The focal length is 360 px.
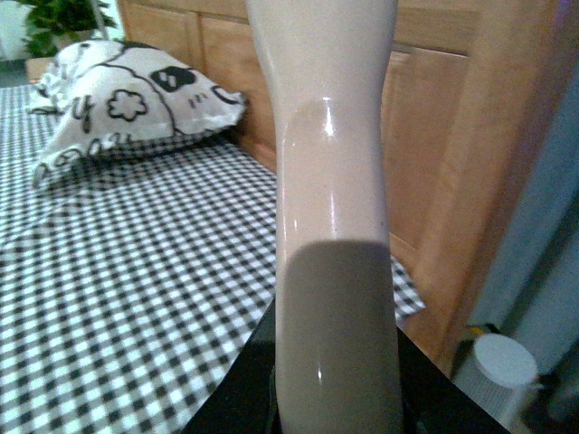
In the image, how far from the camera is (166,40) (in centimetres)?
92.9

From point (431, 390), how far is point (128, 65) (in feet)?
2.60

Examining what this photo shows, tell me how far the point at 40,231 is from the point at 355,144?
58.9 centimetres

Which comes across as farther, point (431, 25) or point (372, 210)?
point (431, 25)

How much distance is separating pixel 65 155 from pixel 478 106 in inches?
25.00

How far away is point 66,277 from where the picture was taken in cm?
45.0

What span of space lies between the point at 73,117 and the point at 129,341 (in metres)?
0.46

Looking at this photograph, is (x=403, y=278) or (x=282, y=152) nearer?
(x=282, y=152)

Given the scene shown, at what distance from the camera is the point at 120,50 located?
0.74 m

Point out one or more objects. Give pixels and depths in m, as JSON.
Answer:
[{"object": "white lidded bin", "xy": [502, 361], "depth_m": 0.683}]

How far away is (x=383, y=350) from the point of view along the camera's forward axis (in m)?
0.07

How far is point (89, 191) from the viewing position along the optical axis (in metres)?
0.62

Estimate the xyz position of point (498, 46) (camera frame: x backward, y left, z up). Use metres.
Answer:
(-0.293, -0.172, 0.144)

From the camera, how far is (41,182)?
66.4 centimetres

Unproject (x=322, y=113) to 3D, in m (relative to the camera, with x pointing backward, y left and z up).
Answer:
(-0.078, -0.007, 0.023)

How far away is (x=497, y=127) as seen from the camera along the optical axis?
0.31 metres

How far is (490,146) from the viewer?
1.057ft

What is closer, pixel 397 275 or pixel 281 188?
pixel 281 188
